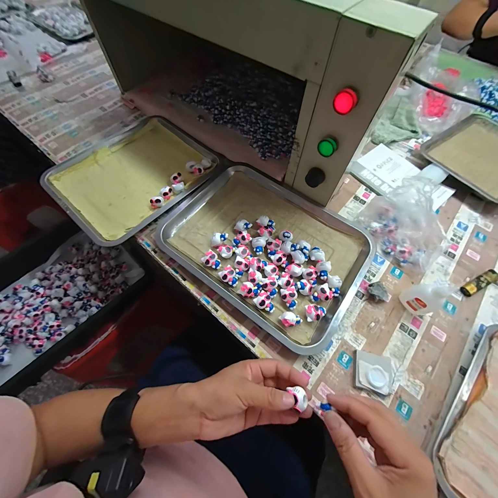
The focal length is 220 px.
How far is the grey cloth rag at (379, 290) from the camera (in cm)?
38.2
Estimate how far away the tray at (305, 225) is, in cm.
41.4
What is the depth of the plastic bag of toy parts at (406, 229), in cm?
40.3
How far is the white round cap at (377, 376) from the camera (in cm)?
32.0
